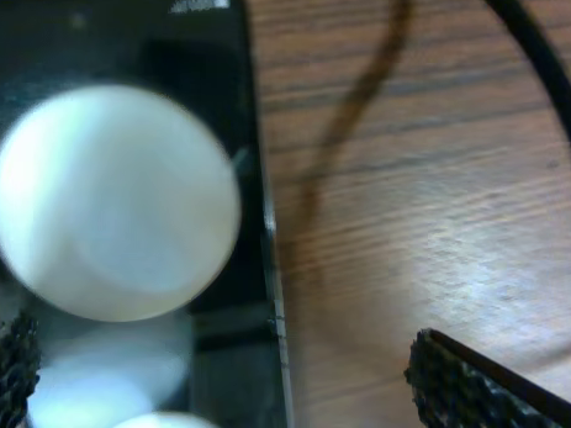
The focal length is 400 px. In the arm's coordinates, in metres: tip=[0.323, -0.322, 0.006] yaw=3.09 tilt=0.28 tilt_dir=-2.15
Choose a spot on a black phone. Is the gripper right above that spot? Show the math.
Black phone: pixel (1, 47)
Going straight down, the gripper lands at: (218, 313)
Gap right in the picture ≈ -0.050 m
Gap up in the picture ≈ 0.069 m
Picture right, in the arm's axes = (cos(yaw), sin(yaw)) = (cos(3.09), sin(3.09)) = (-0.999, 0.052)
Picture up, in the arm's axes = (-sin(yaw), cos(yaw)) = (-0.052, -0.999)
Move = gap right * picture right + gap up * picture up = -0.050 * (-0.999, 0.052) + 0.069 * (-0.052, -0.999) = (0.046, -0.072) m
Target = tip + move = (0.323, -0.322) + (0.046, -0.072) = (0.369, -0.394) m
Distance to move = sqrt(0.046^2 + (-0.072)^2) = 0.085 m
Lined up (within 0.02 m)? 0.085 >= 0.02, so no
